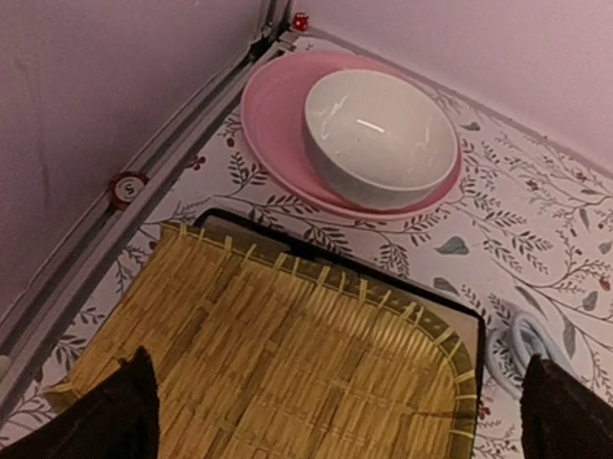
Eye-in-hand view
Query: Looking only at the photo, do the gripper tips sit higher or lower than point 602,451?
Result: higher
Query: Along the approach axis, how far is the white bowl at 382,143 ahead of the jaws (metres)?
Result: 0.263
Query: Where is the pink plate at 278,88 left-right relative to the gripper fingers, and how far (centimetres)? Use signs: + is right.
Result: -5.4
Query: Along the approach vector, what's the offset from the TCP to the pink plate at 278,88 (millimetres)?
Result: 313
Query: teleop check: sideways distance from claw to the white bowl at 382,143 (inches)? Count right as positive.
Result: 1.3
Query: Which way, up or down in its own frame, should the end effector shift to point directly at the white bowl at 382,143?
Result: down
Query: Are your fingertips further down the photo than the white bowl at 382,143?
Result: yes
